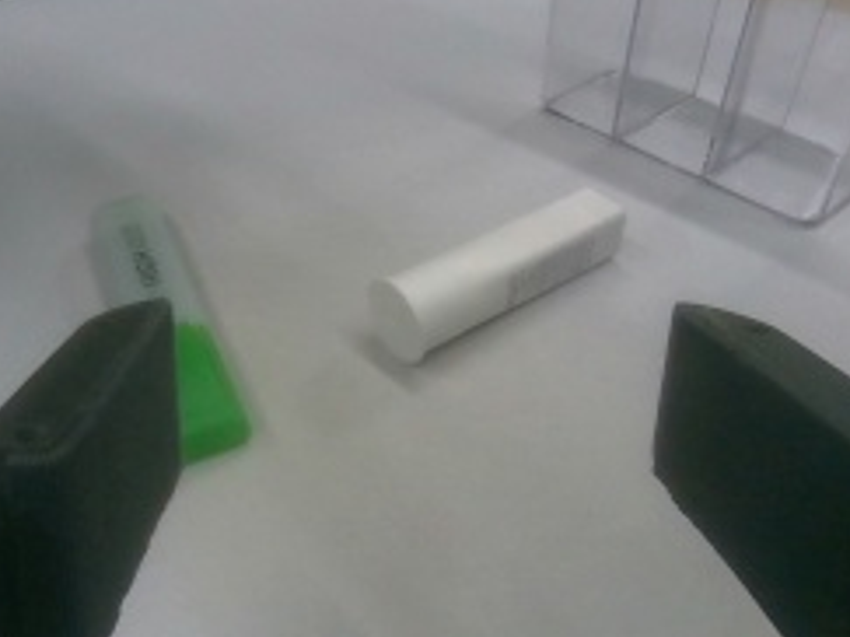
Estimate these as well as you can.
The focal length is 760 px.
**Is the cylinder over 4 cm across?**
no

**quick one: does the holder at <743, 43> move right or left to get to the cylinder?**
left

**Image-space vertical direction of the holder at <743, 43> relative to the cylinder: up or down?**
up

